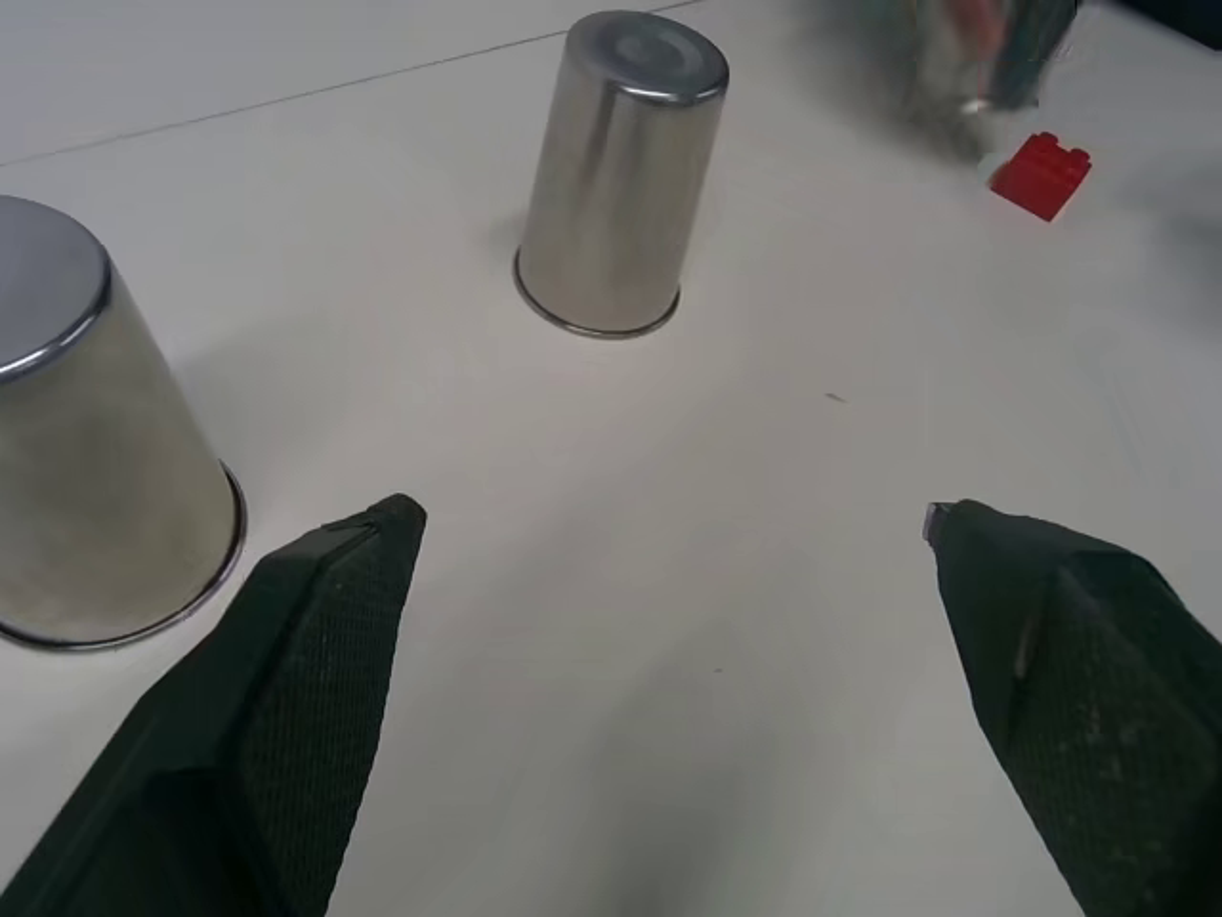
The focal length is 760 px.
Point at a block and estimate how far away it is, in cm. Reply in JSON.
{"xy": [1039, 178], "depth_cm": 34.6}
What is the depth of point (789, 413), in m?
0.250
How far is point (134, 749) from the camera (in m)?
0.057
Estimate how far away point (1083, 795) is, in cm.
6.9
